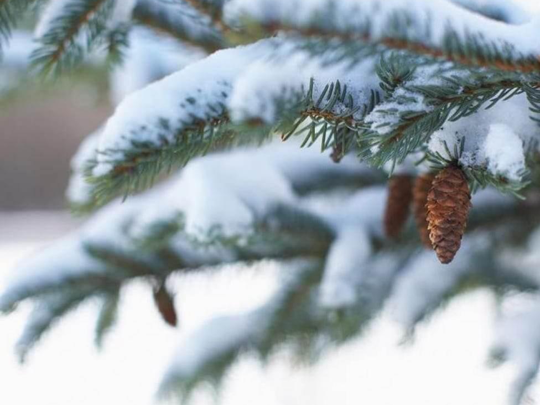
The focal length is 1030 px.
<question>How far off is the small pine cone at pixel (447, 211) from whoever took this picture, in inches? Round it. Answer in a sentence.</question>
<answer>The depth of the small pine cone at pixel (447, 211) is 23 inches.</answer>
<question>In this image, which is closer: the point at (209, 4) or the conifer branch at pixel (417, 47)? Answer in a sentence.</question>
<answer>In the comparison between the point at (209, 4) and the conifer branch at pixel (417, 47), the closer to the camera is the conifer branch at pixel (417, 47).</answer>
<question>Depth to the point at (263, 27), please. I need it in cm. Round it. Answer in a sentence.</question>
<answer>From the viewpoint of this photo, the point at (263, 27) is 50 centimeters away.</answer>
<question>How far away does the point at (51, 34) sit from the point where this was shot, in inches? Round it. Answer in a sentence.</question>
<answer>The point at (51, 34) appears at a camera distance of 29 inches.</answer>
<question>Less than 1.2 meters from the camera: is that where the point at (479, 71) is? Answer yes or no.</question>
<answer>Yes.</answer>
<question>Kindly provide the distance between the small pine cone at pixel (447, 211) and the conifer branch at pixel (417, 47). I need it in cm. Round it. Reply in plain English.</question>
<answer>Straight-line distance, the small pine cone at pixel (447, 211) to the conifer branch at pixel (417, 47): 10 centimeters.</answer>
